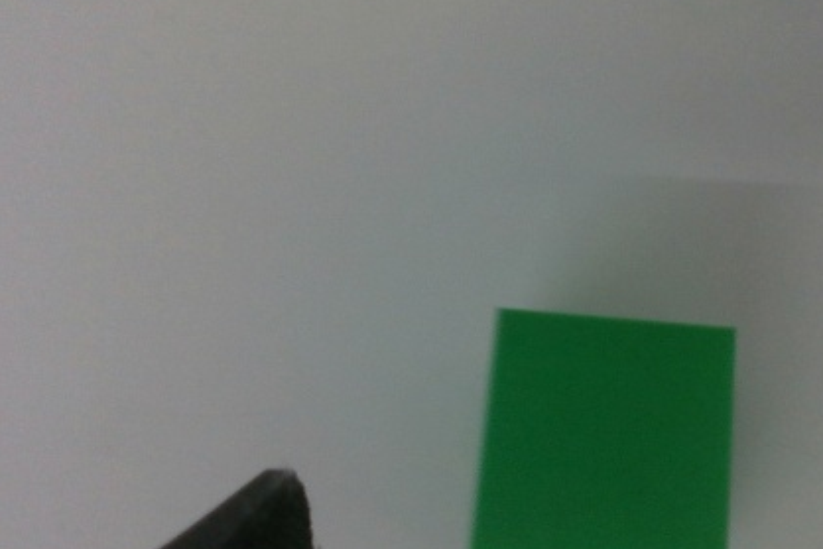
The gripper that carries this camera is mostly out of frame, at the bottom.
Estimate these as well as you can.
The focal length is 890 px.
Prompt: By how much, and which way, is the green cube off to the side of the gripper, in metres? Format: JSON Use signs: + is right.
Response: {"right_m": 0.009}

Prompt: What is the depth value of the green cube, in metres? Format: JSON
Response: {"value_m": 0.178}

